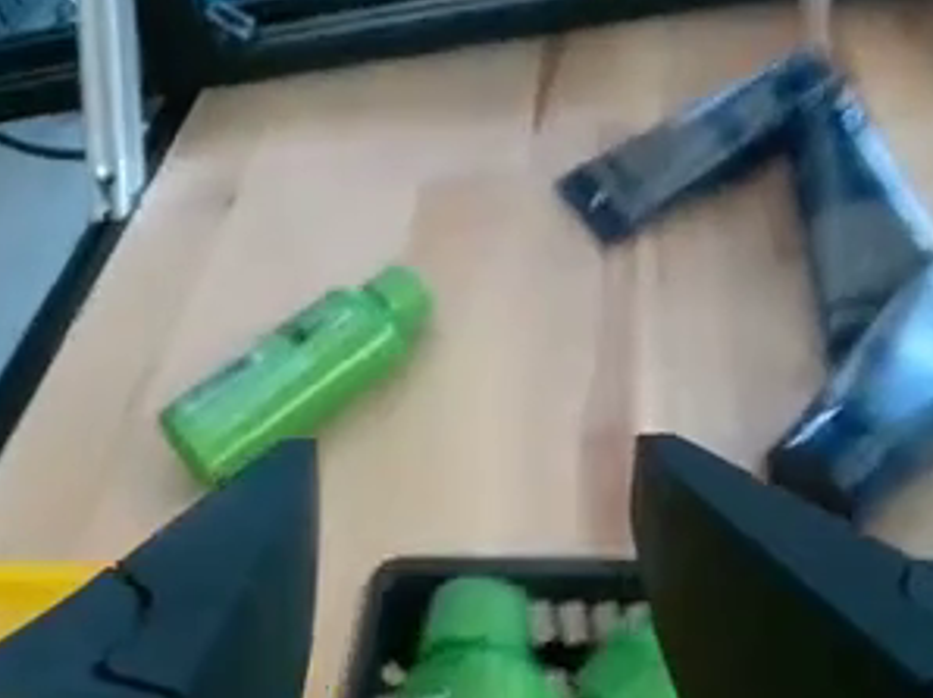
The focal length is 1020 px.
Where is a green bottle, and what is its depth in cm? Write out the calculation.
Pixel: (261, 405)
Edges: (182, 460), (425, 289)
Apparent size = √((425 - 182)² + (460 - 289)²) = 297 px
Actual size ≈ 9.8 cm
Depth = focal length × actual size / apparent size = 1020 × 9.8 / 297 = 33.7 cm
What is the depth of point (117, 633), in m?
0.064
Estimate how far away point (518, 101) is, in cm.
44.7
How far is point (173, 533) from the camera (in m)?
0.081
